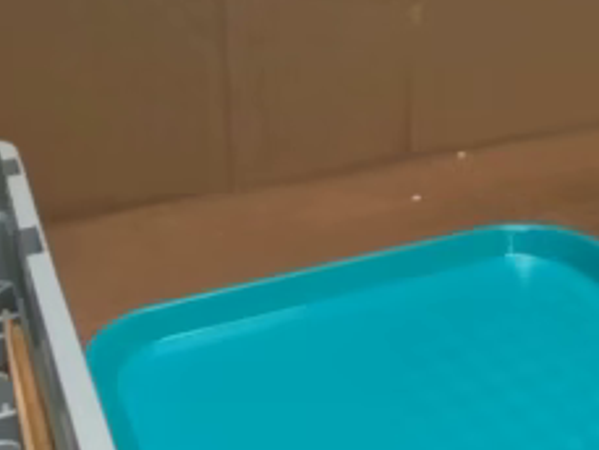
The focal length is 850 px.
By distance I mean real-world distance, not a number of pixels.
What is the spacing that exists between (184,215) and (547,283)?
25.3cm

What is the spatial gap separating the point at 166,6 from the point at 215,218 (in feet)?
0.48

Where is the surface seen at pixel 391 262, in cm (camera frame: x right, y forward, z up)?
(5.2, 49.8, -2.2)

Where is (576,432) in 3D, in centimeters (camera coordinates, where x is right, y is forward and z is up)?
(12.1, 37.8, -9.2)

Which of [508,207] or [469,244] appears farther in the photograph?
[508,207]

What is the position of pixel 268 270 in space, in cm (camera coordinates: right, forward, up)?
(-2.1, 52.8, -2.9)

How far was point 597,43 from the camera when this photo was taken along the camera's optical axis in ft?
2.31

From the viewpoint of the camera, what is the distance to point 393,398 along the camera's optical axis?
405 millimetres

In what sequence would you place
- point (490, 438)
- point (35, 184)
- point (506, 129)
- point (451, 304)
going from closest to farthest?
point (490, 438), point (451, 304), point (35, 184), point (506, 129)

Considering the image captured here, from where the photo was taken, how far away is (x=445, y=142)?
69.6 cm

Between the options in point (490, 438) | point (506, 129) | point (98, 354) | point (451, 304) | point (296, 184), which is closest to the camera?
point (490, 438)

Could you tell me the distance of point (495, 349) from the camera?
439 millimetres

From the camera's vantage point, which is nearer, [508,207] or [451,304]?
[451,304]

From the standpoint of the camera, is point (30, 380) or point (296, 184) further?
point (296, 184)

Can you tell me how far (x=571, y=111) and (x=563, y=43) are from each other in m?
0.06

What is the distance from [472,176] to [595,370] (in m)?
0.25

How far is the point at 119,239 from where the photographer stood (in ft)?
1.89

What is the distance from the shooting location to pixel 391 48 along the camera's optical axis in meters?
0.64

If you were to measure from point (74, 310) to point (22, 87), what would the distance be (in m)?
0.17

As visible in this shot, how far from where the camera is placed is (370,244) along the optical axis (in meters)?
0.55

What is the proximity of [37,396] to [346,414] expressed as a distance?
141mm

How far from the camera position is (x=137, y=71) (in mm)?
583

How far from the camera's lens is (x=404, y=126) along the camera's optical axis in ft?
2.22
